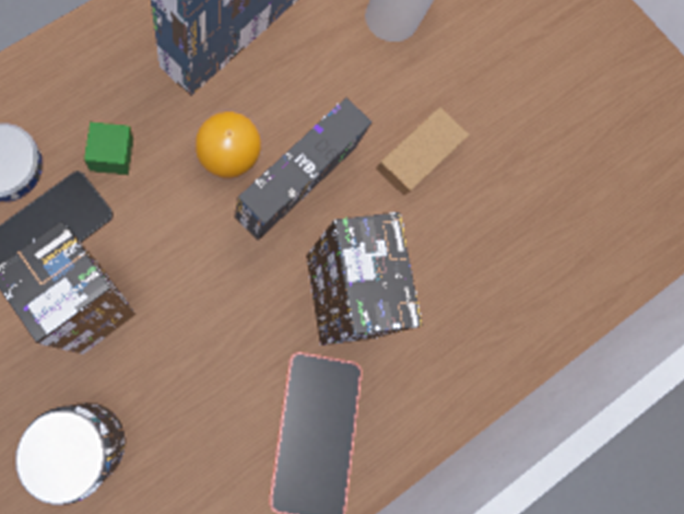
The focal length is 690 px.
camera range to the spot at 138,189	75.9 cm
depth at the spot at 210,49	72.4 cm
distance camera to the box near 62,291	51.9 cm
